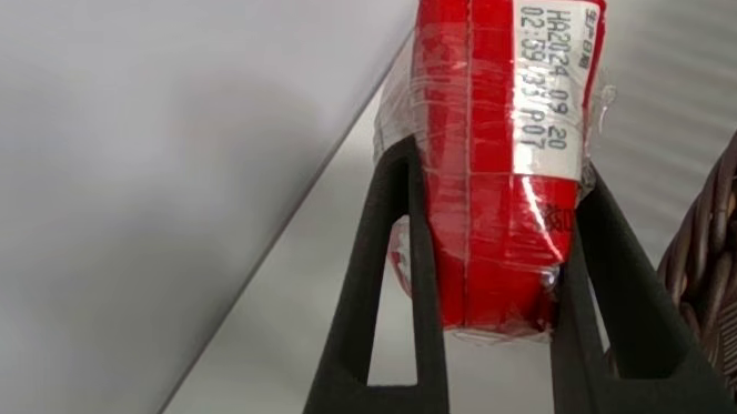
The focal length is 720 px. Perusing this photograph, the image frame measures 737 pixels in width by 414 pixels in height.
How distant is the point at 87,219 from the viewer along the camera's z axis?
23.9cm

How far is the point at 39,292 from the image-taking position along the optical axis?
23.7cm

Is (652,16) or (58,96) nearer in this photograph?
(58,96)

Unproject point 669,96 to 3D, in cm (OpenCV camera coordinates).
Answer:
(11.8, -4.3, 26.9)

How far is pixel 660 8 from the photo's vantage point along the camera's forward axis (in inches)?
11.19

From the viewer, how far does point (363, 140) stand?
307 millimetres

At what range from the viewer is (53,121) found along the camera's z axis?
0.706 ft

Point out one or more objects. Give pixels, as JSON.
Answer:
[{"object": "milk", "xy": [495, 161]}]

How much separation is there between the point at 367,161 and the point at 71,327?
12.7cm

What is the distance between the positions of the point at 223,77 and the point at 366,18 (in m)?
0.074

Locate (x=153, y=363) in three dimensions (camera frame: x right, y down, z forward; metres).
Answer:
(-0.083, 0.061, 0.289)

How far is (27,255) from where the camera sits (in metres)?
0.229

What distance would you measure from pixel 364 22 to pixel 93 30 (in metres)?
0.119

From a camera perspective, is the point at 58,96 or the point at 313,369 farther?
the point at 313,369

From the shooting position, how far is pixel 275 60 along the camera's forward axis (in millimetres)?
272

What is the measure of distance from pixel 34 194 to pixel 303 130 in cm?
10.9

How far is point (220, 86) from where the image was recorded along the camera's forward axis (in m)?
0.257

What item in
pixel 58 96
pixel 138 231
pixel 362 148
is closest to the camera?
pixel 58 96
